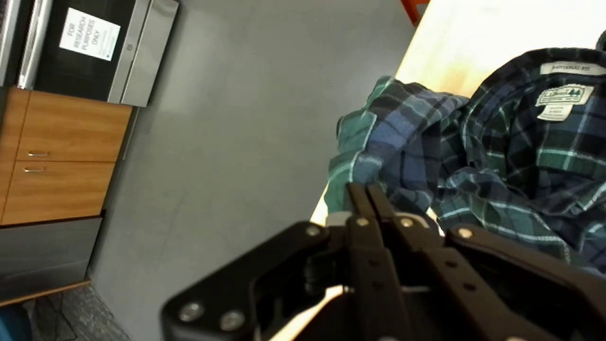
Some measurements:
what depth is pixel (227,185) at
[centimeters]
223.9 centimeters

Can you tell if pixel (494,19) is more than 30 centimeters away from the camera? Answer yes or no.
yes

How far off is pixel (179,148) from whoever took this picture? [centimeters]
249.3 centimeters

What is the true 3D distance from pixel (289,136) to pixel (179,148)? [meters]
0.969 meters

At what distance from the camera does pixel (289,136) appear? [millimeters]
1966 millimeters

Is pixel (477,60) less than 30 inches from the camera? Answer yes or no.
yes

